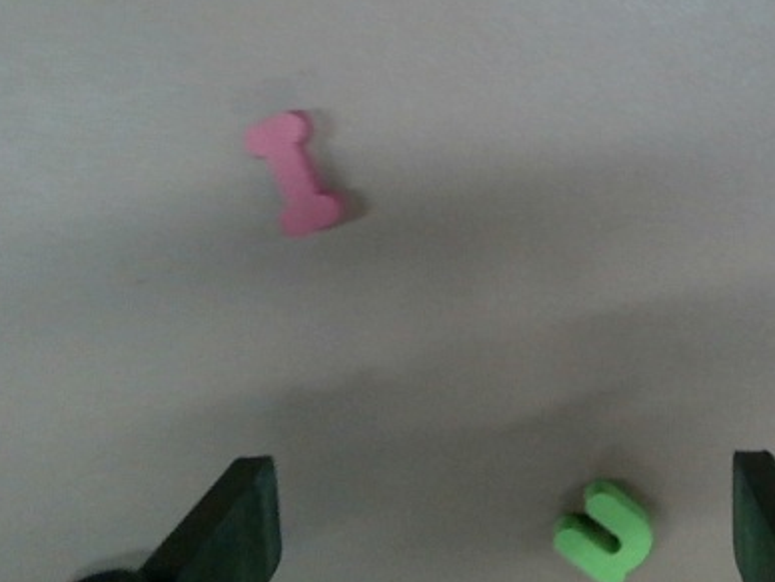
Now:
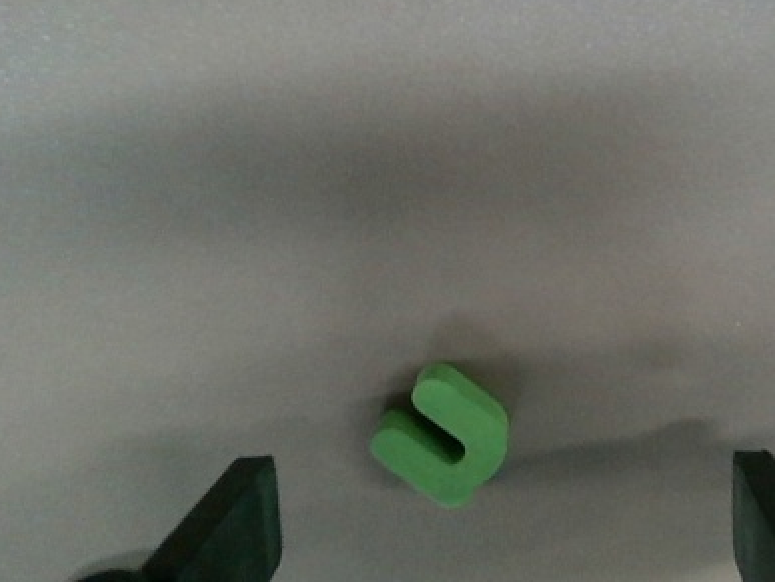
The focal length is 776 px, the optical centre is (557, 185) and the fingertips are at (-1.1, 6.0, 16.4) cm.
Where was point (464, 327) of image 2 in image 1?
[618, 454]
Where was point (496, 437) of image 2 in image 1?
[643, 534]
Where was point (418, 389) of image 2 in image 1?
[589, 500]
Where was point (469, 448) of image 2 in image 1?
[624, 542]
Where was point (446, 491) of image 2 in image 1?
[607, 574]
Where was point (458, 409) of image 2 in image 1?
[616, 513]
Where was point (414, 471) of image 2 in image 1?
[584, 559]
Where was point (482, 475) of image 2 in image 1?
[633, 561]
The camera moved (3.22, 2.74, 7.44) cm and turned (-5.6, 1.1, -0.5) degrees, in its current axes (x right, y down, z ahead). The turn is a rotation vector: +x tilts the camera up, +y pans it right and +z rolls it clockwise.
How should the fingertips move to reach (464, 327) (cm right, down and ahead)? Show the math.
Match in image 1: (618, 454)
Lens distortion: small
With the camera's turn undone = (618, 454) rotated by (5.6, -1.1, 0.5) degrees = (600, 372)
Disparity in x = 600 − 464 = 136 px
Pixels from centre = 600 − 557 = 43 px
Depth = (focal length × move right − pixels from centre × move ahead) / disparity = (776 × 3.22 − 43 × 7.44) / 136 = (2498.72 − 319.92) / 136 = 2178.8 / 136 = 16.0 cm
Right of the camera = (x − centre x) × depth / focal length = (464 − 557) × 16.0 / 776 = -1.9 cm
Down from the camera = (y − centre y) × depth / focal length = (327 − 185) × 16.0 / 776 = 2.9 cm
From the fingertips = (right, down, depth) − fingertips = (-1.9, 2.9, 16.0) − (-1.1, 6.0, 16.4) = (-0.8, -3.1, -0.4) cm
Between the fingers? no
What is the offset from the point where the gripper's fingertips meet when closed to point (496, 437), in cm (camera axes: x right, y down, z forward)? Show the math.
Match in image 1: (643, 534)
Lens distortion: small
With the camera's turn undone = (643, 534) rotated by (5.6, -1.1, 0.5) degrees = (622, 446)
Disparity in x = 622 − 496 = 126 px
Pixels from centre = 622 − 557 = 65 px
Depth = (focal length × move right − pixels from centre × move ahead) / disparity = (776 × 3.22 − 65 × 7.44) / 126 = (2498.72 − 483.6) / 126 = 2015.12 / 126 = 16.0 cm
Right of the camera = (x − centre x) × depth / focal length = (496 − 557) × 16.0 / 776 = -1.3 cm
Down from the camera = (y − centre y) × depth / focal length = (437 − 185) × 16.0 / 776 = 5.2 cm
From the fingertips = (right, down, depth) − fingertips = (-1.3, 5.2, 16.0) − (-1.1, 6.0, 16.4) = (-0.2, -0.8, -0.4) cm
Between the fingers? yes
